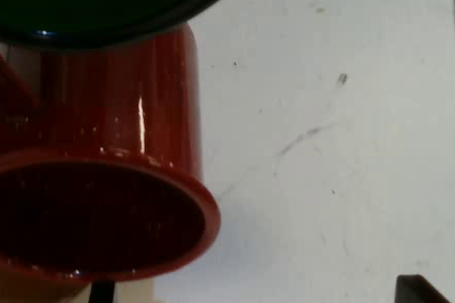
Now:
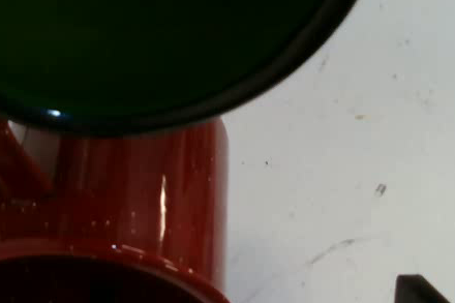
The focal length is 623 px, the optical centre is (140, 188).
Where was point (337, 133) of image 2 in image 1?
[300, 29]
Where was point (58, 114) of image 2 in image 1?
[45, 33]
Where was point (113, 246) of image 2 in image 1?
[101, 149]
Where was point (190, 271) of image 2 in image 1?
[171, 165]
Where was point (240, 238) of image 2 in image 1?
[215, 137]
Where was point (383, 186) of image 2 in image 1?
[344, 76]
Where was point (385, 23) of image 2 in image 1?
out of view
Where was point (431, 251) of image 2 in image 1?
[391, 132]
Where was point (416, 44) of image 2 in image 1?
out of view
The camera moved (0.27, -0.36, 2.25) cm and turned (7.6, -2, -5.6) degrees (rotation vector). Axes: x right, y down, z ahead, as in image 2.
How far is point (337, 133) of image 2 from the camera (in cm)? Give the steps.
Match in image 1: (300, 29)
Lens distortion: small
Without the rotation = (300, 29) rotated by (-7.6, 2, 5.6) degrees = (330, 130)
Disparity in x = 330 − 337 = -7 px, too small to triangulate
Depth ≈ 36.6 cm
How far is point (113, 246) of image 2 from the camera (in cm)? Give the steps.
Match in image 1: (101, 149)
Lens distortion: small
Without the rotation = (101, 149) rotated by (-7.6, 2, 5.6) degrees = (123, 229)
Disparity in y = 229 − 246 = -17 px
Pixels from centre = 229 − 188 = 41 px
Depth = (focal length × move down − pixels from centre × move ahead) / disparity = (623 × (-0.36) − 41 × 2.25) / (-17) = (-224.28 − 92.25) / (-17) = -316.53 / (-17) = 18.6 cm
